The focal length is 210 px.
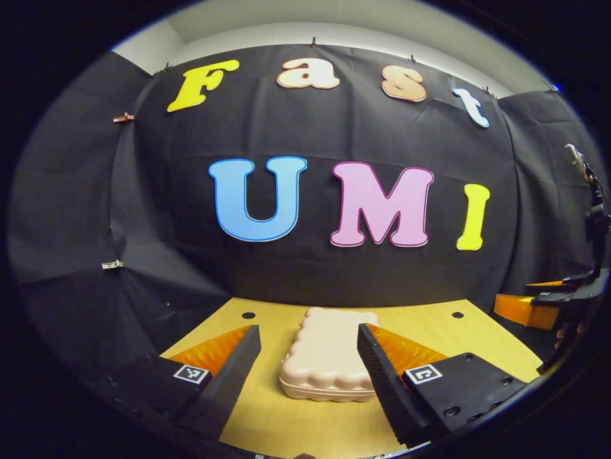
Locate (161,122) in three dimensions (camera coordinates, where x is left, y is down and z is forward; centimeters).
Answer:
(66.8, -56.2, 63.9)

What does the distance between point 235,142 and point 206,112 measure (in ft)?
0.772

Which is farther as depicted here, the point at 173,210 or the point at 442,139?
the point at 173,210

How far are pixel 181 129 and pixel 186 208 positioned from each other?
39.3 cm

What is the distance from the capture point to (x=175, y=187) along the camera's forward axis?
70.4cm

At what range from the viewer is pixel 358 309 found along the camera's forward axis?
73.4 centimetres

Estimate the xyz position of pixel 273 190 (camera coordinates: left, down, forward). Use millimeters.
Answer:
(106, -144, 655)

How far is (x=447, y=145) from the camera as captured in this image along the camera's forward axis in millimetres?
529

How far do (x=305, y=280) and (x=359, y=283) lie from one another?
0.199 meters

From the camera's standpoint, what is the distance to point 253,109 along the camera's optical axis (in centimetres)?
62.5

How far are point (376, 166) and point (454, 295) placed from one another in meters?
0.702

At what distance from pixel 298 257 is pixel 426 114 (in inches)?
30.11

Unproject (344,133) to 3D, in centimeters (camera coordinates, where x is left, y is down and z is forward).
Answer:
(-12.6, -35.7, 59.2)

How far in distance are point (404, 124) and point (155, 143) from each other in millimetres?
1020

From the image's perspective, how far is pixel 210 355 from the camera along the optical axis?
0.096m

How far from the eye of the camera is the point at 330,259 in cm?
68.7

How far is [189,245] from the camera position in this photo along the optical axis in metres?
0.748

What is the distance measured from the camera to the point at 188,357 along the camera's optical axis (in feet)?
0.284

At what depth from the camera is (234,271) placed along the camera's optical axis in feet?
2.457
